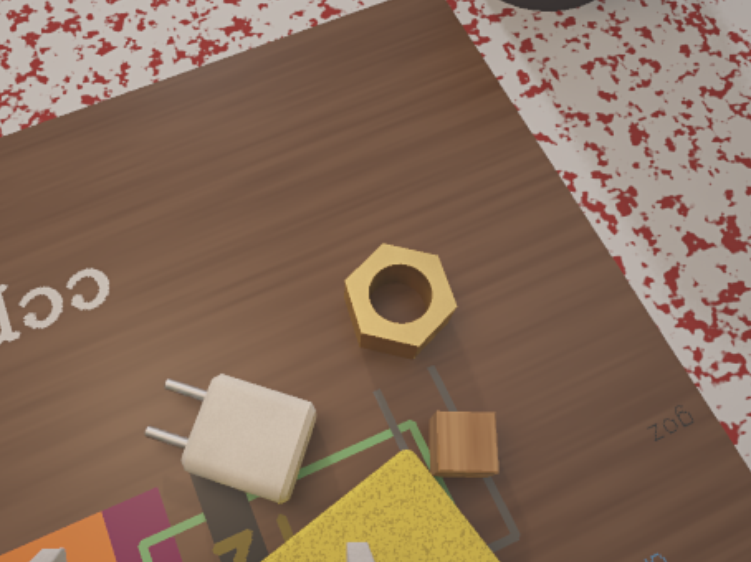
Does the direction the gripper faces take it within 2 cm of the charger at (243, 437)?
Yes
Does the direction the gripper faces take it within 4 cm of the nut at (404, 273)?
No
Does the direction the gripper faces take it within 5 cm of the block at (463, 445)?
No
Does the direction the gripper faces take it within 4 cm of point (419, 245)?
No
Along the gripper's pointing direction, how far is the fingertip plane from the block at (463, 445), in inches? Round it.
2
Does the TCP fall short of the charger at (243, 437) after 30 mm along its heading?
Yes
